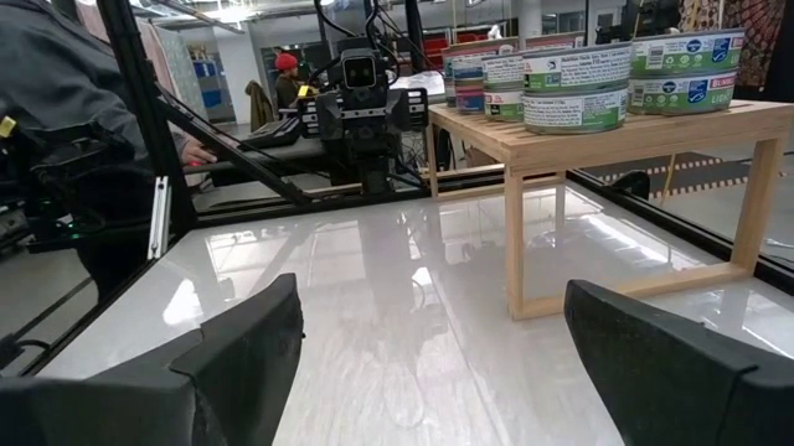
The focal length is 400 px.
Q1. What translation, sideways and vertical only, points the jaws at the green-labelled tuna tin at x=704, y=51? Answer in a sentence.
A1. In the wrist camera view, aligning the jaws with the green-labelled tuna tin at x=704, y=51 takes a move of 25.8 cm right and 7.7 cm up.

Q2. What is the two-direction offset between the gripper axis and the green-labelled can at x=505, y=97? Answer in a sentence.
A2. For the TCP to aim directly at the green-labelled can at x=505, y=97, the required in-plane correction is 9.9 cm right and 3.4 cm up.

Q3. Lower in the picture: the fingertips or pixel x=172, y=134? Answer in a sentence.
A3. In the picture, the fingertips appear lower than pixel x=172, y=134.

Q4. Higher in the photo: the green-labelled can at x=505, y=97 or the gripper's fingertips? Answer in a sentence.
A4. In the photo, the green-labelled can at x=505, y=97 appears higher than the gripper's fingertips.

